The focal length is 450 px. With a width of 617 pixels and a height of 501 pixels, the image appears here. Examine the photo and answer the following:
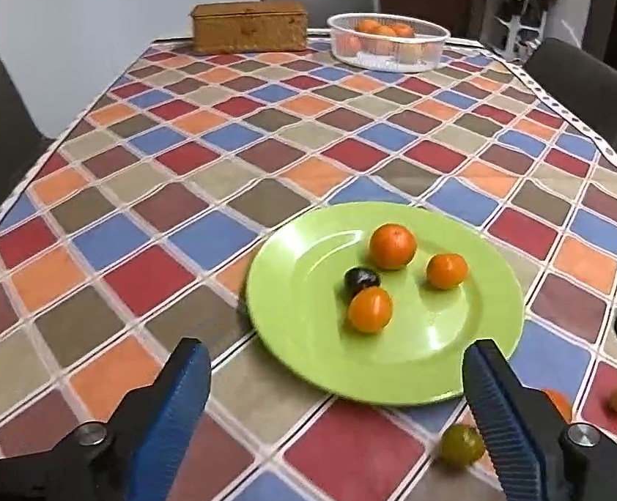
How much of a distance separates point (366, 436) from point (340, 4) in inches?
49.45

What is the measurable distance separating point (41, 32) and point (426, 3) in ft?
6.416

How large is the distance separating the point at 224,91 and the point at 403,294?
0.525 meters

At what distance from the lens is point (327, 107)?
0.673 metres

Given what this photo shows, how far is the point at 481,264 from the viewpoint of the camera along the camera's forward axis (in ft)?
1.230

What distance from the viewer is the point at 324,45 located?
3.210 ft

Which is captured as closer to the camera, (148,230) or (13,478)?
(13,478)

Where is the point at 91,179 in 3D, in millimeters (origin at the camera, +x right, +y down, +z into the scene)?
(-268, -85, 506)

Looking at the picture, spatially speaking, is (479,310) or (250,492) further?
(479,310)

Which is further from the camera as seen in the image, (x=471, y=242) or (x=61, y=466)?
(x=471, y=242)

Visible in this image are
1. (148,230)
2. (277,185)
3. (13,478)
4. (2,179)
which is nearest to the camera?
(13,478)

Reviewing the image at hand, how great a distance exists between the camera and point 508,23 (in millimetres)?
1853

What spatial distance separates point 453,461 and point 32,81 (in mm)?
1492

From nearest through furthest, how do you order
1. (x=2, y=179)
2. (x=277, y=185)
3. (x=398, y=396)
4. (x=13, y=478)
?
(x=13, y=478), (x=398, y=396), (x=277, y=185), (x=2, y=179)

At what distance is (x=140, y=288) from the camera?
14.56 inches

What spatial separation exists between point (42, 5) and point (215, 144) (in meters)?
1.170

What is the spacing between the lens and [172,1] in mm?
1708

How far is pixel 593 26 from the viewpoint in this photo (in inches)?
58.88

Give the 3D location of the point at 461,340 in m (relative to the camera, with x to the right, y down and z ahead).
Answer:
(0.114, 0.068, 0.321)

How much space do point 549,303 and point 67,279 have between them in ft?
1.437

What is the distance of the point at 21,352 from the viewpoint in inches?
12.09

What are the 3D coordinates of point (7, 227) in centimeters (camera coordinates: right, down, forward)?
(-34.4, -2.2, 43.1)

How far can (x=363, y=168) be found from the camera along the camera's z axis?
528mm
